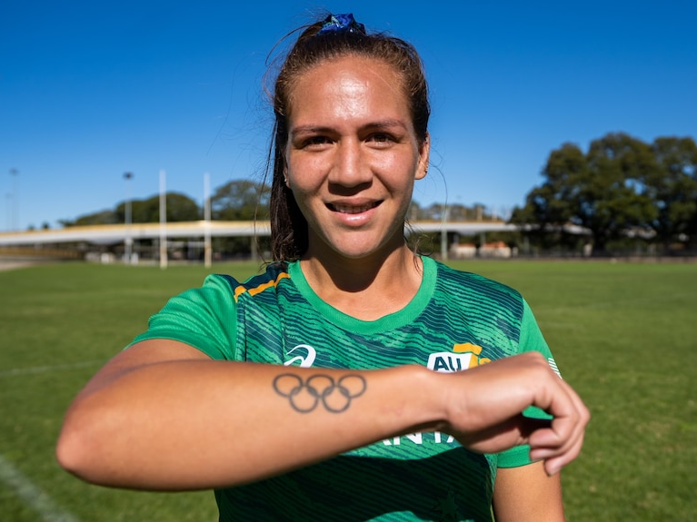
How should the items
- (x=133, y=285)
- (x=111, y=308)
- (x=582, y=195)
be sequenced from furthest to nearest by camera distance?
(x=582, y=195)
(x=133, y=285)
(x=111, y=308)

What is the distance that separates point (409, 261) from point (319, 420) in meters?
0.94

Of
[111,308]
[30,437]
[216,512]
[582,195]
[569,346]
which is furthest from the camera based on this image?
[582,195]

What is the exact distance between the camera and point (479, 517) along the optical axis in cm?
154

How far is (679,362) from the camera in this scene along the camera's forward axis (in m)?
9.04

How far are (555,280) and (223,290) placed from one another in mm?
28825

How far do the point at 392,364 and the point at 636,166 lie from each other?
70.0m

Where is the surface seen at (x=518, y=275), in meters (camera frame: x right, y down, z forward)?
(8.77, 0.75, 32.42)

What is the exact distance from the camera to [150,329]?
1334 millimetres

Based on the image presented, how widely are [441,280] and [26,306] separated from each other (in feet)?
66.1

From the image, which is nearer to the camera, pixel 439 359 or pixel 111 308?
pixel 439 359

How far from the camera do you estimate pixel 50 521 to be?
13.4 feet

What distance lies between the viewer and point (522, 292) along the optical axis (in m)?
20.4

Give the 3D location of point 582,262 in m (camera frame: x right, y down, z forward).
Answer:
(21.29, 0.16, 57.18)

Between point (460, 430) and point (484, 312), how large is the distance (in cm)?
75

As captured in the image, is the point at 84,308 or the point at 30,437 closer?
the point at 30,437

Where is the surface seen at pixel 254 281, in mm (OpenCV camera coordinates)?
(-254, 57, 1719)

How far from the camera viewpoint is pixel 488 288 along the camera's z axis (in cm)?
176

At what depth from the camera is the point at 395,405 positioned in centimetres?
96

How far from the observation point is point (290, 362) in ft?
5.07

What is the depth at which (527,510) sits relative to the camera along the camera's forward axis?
162 cm

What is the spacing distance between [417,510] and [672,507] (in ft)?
11.6

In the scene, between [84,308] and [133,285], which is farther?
[133,285]
